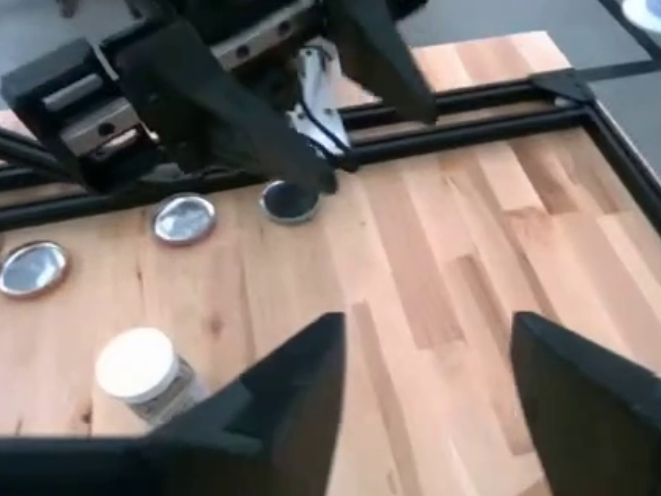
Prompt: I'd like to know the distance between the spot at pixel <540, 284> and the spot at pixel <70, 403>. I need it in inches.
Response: About 16 inches, straight-line.

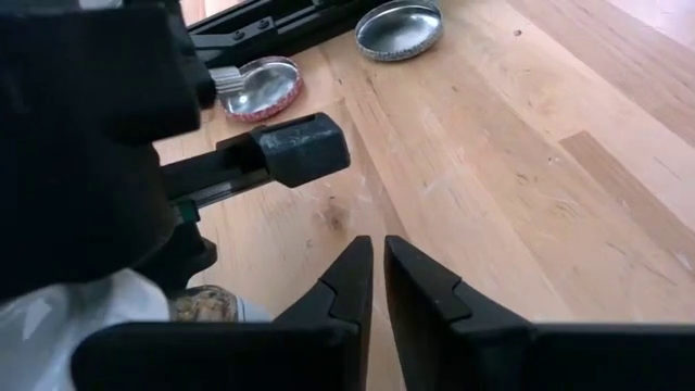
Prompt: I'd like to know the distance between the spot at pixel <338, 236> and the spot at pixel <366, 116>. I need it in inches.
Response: About 3 inches, straight-line.

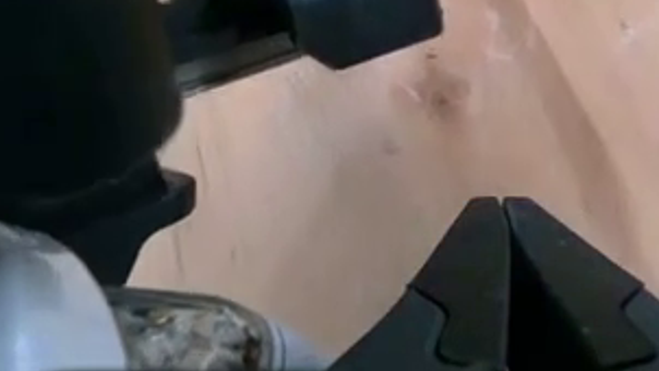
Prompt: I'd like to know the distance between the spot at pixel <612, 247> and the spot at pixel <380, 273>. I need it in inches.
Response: About 2 inches, straight-line.

